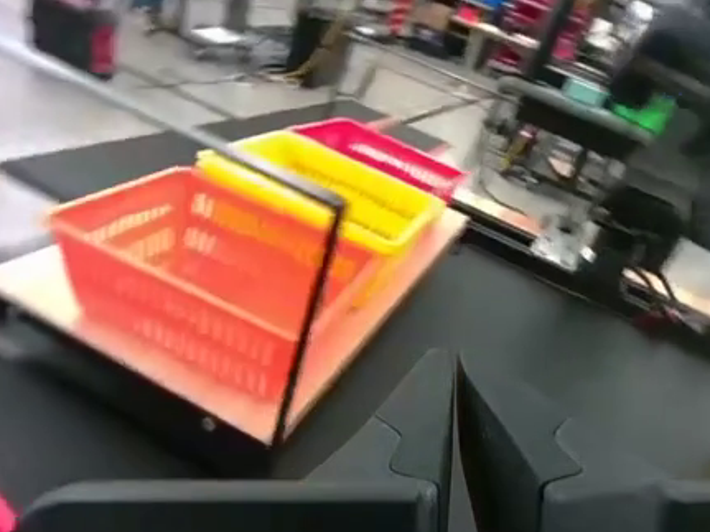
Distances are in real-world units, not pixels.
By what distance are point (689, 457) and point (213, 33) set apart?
4.68m

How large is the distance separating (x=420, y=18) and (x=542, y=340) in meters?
5.10

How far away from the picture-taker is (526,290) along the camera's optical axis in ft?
1.89

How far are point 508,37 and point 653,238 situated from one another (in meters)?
4.76

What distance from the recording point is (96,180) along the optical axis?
231.2 centimetres

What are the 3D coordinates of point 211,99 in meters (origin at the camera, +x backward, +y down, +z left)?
(-3.502, -1.054, 0.896)

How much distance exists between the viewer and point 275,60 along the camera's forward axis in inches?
176.81

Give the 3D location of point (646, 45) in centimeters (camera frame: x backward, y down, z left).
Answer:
(-27.2, -11.8, -15.6)

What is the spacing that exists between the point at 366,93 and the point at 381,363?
4328 millimetres

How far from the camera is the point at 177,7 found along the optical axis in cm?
431.0

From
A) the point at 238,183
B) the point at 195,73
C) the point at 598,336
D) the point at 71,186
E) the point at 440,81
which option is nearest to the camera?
the point at 238,183

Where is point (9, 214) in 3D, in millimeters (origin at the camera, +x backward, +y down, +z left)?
(-1967, -176, 1193)

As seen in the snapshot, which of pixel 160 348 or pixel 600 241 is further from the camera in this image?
pixel 600 241

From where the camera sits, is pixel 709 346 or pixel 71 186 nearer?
pixel 709 346

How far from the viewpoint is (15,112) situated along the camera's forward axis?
2676 mm

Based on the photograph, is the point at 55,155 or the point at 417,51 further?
the point at 417,51

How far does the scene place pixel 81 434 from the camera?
298mm

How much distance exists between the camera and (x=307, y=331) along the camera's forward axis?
0.770 feet

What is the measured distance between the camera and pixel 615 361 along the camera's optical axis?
497 millimetres

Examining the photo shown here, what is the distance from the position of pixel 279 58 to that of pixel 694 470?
4.60 meters

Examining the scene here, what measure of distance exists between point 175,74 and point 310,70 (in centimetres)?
114.8

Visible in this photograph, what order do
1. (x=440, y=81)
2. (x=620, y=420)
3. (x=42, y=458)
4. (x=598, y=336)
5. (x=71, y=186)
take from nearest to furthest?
(x=42, y=458) < (x=620, y=420) < (x=598, y=336) < (x=71, y=186) < (x=440, y=81)

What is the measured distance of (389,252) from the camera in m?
0.34
